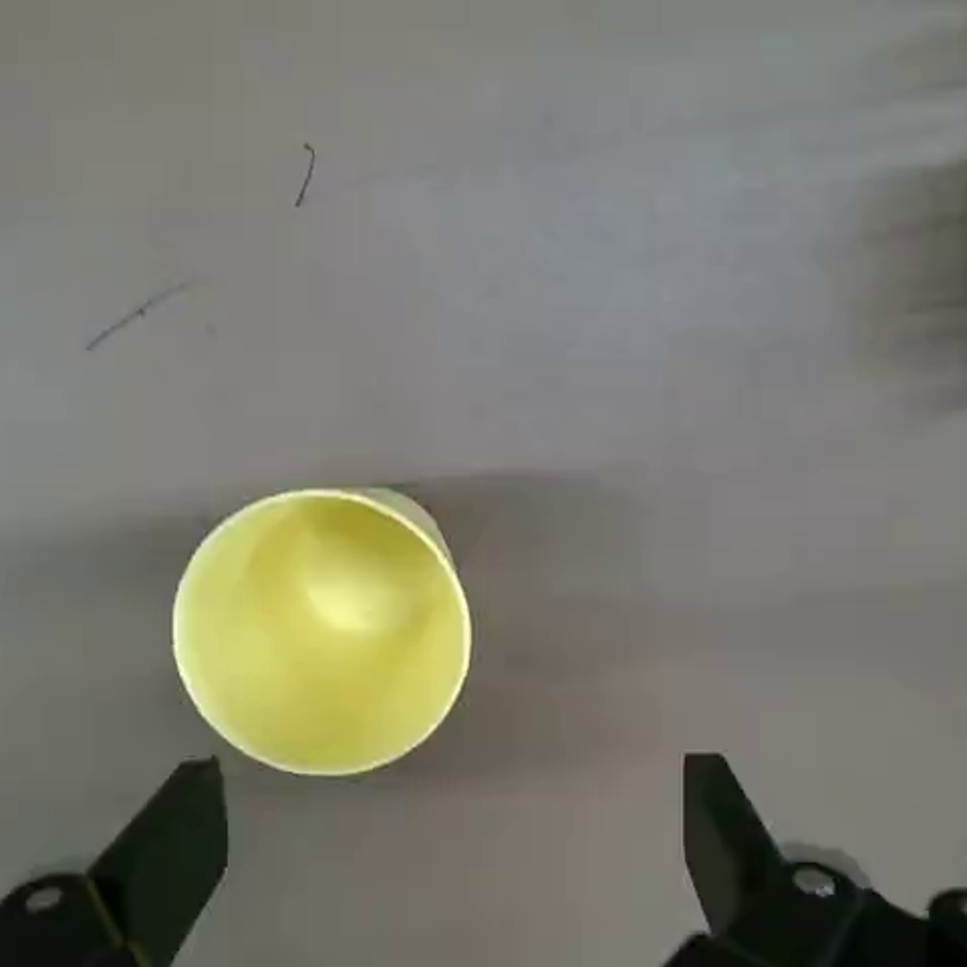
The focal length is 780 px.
> How far is the upright yellow cup at (323, 635) in front of your fingers, counting only the direction they point?
111 millimetres from the fingertips.
> Should the TCP slide left or right to align with the upright yellow cup at (323, 635)?
I'm going with left.
